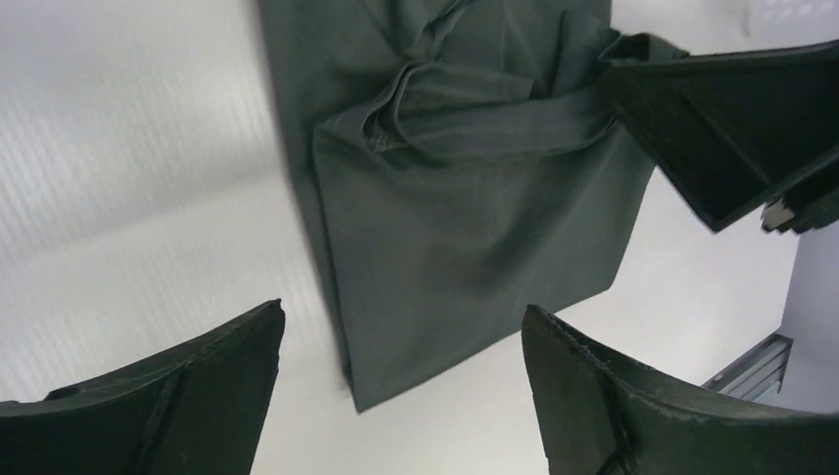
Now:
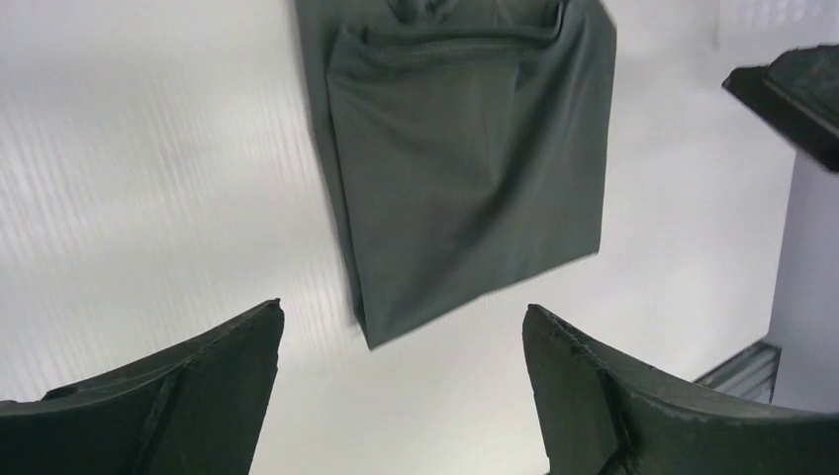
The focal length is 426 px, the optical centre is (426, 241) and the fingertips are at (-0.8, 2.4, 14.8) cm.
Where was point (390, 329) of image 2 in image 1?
[382, 390]
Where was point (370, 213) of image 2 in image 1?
[359, 270]
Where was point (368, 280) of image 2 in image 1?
[357, 344]
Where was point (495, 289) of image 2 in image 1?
[501, 337]
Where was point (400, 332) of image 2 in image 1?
[393, 393]
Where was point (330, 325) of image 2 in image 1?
[315, 391]
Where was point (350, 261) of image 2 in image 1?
[337, 324]
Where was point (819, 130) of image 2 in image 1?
out of view
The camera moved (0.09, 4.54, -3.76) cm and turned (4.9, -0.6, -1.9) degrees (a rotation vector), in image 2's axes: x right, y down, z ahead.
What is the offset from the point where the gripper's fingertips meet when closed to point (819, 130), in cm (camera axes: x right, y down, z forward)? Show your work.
Same point in image 1: out of view, so can't triangulate
Depth ≈ 23.5 cm
Right of the camera ≈ 22.0 cm
Down from the camera ≈ -6.2 cm
Offset = (right, down, depth) - fingertips = (22.0, -6.2, 23.5) - (-0.8, 2.4, 14.8) = (22.8, -8.6, 8.7) cm
Would the fingertips close on that exact spot? no
